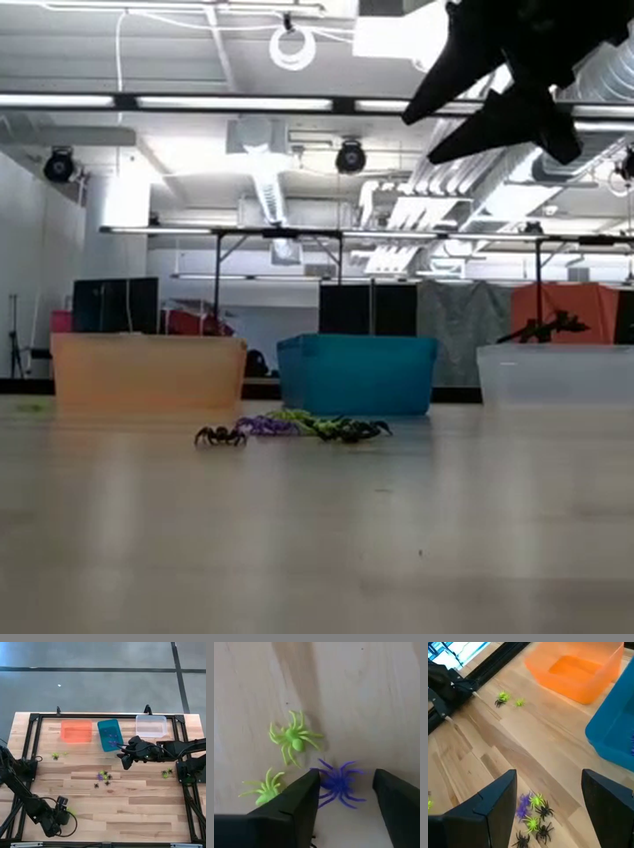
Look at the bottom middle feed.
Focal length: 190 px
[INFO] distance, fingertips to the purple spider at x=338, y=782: 1 centimeter
